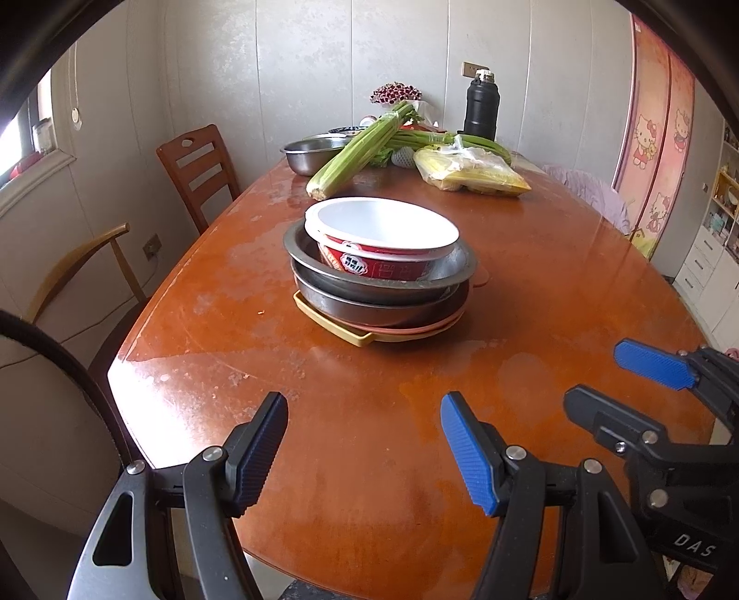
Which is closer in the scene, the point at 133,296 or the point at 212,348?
the point at 212,348

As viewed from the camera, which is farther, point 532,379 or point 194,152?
point 194,152

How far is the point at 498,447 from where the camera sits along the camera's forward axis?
78 mm

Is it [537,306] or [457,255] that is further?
[537,306]

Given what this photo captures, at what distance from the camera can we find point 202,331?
0.233 m

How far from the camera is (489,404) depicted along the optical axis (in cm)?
18.2

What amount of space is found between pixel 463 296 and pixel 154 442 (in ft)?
0.862

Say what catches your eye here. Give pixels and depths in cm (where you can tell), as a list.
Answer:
- darker steel bowl (365, 307): 17.7 cm
- black flask (481, 109): 59.7 cm
- cupboard (711, 259)
- brown oval table (531, 296): 26.4 cm

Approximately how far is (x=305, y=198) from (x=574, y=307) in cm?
43.0

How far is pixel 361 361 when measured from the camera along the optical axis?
0.211 metres

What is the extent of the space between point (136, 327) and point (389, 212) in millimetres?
291

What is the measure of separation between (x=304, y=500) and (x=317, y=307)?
5.02 inches

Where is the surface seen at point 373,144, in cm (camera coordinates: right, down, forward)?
(1.4, -33.2, 45.2)

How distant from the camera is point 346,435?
171 mm

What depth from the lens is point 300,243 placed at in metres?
0.198

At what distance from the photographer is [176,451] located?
6.04 inches

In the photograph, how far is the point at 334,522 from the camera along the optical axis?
0.431 ft

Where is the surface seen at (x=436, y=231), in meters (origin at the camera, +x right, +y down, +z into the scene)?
(0.052, -0.068, 0.199)
